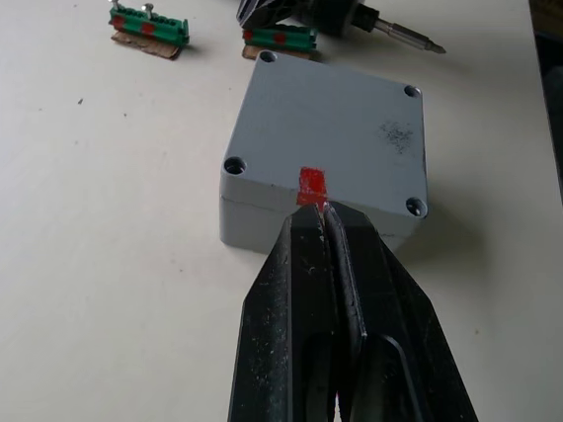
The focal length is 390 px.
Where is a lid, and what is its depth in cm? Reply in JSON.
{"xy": [339, 135], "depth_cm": 15.4}
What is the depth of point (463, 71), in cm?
28.2
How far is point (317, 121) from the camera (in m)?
0.157
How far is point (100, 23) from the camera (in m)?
0.252
